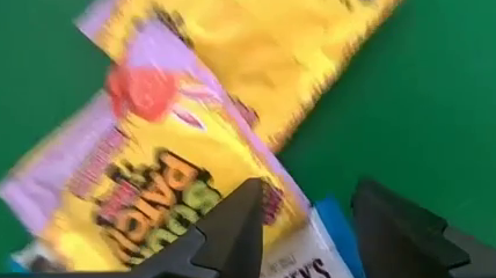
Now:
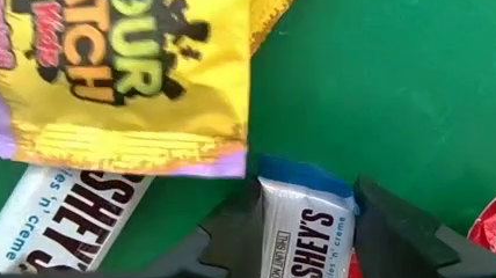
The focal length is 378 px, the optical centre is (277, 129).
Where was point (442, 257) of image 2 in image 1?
on the gripper
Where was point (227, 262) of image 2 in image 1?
on the gripper
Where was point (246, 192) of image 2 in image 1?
on the gripper
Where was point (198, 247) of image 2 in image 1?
on the gripper
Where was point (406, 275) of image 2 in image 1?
on the gripper
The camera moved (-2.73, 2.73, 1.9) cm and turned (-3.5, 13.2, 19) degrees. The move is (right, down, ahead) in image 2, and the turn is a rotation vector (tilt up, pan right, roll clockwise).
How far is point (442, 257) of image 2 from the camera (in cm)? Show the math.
Match in image 1: it moves with the camera, so can't triangulate
Estimated depth ≈ 6.2 cm
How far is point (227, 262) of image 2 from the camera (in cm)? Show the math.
Match in image 1: it moves with the camera, so can't triangulate
Estimated depth ≈ 5.9 cm
